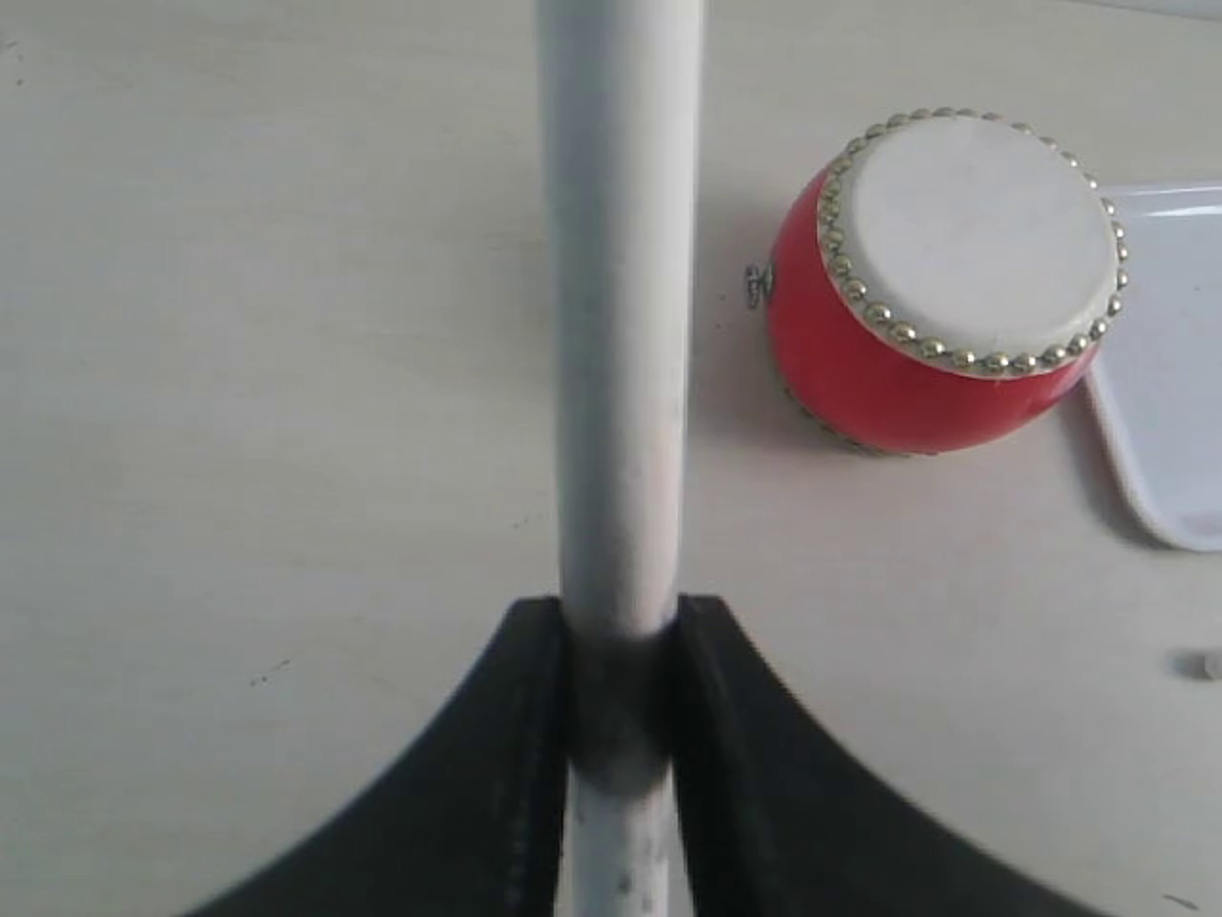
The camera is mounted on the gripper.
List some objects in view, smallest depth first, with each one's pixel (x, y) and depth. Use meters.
- red toy drum: [949, 276]; 0.355 m
- small white object: [982, 235]; 0.364 m
- small white object: [1211, 663]; 0.413 m
- white plastic tray: [1156, 381]; 0.465 m

